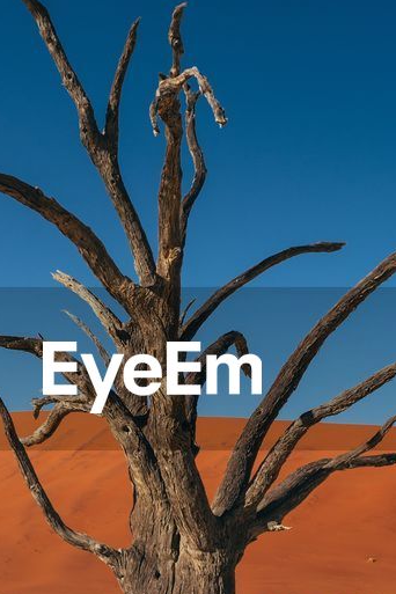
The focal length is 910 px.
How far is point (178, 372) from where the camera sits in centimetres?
484

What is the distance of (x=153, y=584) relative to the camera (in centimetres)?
483

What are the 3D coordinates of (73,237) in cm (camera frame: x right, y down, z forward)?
(-67, -31, 488)

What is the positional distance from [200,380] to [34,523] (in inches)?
1311

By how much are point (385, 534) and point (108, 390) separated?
1202 inches

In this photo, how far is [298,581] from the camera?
26.1m

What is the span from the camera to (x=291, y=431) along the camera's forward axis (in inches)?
199

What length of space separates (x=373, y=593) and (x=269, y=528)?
21.2 m

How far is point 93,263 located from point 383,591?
2262 centimetres

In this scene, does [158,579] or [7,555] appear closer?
[158,579]

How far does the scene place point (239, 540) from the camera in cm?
492

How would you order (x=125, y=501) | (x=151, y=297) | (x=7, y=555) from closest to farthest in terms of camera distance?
(x=151, y=297), (x=7, y=555), (x=125, y=501)

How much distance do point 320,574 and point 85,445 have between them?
29325mm

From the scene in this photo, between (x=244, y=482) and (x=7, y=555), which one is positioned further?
(x=7, y=555)

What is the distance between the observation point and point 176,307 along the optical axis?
16.2 ft

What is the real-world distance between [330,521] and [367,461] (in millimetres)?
31146

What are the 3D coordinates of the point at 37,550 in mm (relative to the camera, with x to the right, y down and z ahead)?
(-5863, 9302, 32381)

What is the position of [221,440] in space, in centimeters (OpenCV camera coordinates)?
(155, 963, 6020)

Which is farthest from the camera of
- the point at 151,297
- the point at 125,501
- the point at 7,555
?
the point at 125,501

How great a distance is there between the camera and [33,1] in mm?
4883

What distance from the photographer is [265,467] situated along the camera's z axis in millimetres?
5079

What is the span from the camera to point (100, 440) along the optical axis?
56.1 m
